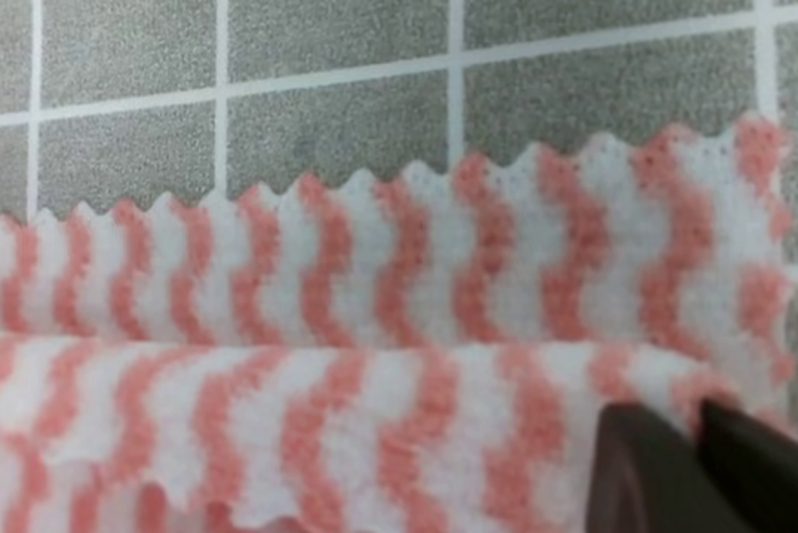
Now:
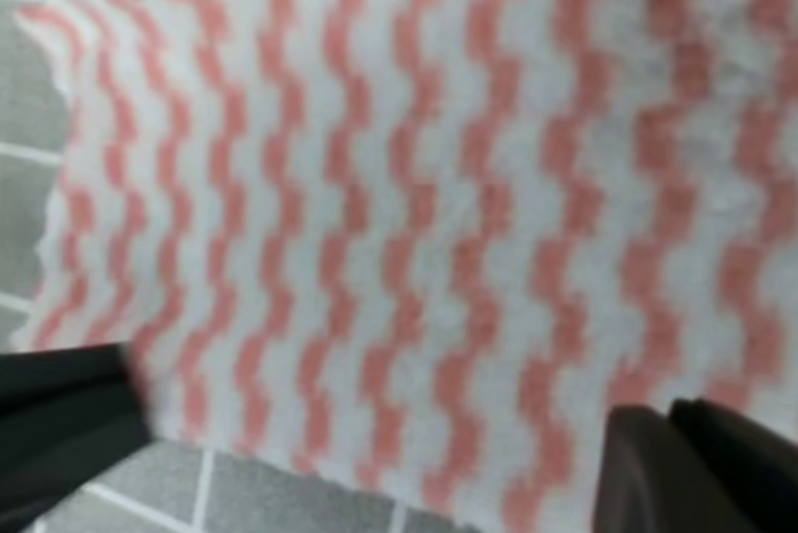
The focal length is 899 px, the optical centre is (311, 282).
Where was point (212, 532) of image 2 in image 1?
out of view
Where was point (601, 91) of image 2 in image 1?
[321, 316]
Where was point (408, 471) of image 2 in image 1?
out of view
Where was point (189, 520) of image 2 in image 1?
out of view
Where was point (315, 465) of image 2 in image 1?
out of view
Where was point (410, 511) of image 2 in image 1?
out of view
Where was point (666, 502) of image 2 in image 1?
on the gripper
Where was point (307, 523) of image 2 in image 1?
out of view
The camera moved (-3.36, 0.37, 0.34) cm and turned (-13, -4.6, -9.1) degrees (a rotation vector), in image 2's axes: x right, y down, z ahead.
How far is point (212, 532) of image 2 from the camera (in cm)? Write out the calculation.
In image 1: out of view, so can't triangulate
Depth ~ 20.5 cm
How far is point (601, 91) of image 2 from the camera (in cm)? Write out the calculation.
In image 1: (321, 316)
Lens distortion: small
With the camera's turn undone = (321, 316) rotated by (13, 4.6, 9.1) degrees = (405, 117)
Shift in x = 405 - 601 = -196 px
Pixels from centre = 405 - 311 = 94 px
Depth = (focal length * move right - pixels from centre * move ahead) / shift = (899 * (-3.36) - 94 * 0.34) / (-196) = (-3020.64 - 31.96) / (-196) = -3052.6 / (-196) = 15.6 cm
